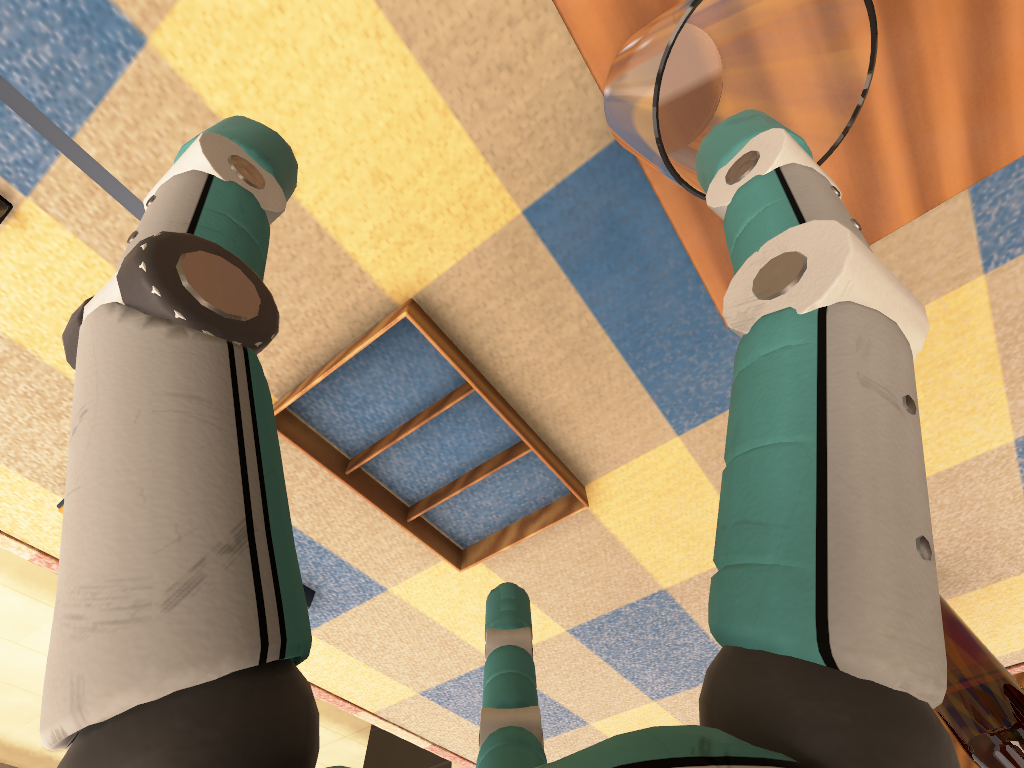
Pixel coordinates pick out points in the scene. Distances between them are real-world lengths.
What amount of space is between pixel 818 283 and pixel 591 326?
10.50 inches

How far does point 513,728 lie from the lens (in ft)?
0.417

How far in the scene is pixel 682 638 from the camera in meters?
0.534

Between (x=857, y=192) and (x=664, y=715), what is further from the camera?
(x=664, y=715)

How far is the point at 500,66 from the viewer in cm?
23.9

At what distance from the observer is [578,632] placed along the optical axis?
0.521 m

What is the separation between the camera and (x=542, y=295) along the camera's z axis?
306 mm

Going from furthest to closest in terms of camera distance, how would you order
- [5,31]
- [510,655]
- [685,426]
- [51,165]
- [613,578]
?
[613,578]
[685,426]
[51,165]
[5,31]
[510,655]

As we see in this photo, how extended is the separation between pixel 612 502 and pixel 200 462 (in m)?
0.399

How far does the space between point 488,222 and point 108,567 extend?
268mm

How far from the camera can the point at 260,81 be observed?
23.9cm

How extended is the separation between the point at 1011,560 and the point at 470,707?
0.636 metres

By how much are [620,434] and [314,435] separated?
242mm

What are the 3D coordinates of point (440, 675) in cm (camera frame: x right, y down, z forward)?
(-8.8, 35.7, 56.3)

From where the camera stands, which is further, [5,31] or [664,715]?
[664,715]

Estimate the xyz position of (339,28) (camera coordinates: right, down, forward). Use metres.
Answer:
(-0.086, -0.177, 0.229)

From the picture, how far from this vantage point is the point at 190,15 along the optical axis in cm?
22.4

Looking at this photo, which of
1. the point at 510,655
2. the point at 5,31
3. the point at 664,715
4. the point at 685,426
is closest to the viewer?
the point at 510,655

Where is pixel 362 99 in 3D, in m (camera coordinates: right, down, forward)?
(-0.080, -0.152, 0.245)

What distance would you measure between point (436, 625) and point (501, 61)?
515mm

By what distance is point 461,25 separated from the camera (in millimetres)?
229

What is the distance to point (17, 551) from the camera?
16.51 inches

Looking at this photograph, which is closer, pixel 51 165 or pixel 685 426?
pixel 51 165
